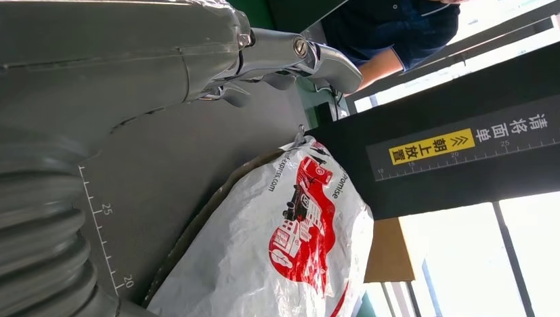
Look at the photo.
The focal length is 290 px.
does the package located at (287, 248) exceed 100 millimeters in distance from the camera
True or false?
True
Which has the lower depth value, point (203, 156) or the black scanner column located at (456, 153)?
Point (203, 156)
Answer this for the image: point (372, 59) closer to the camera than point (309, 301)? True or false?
False
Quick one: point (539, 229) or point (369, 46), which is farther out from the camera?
Point (539, 229)
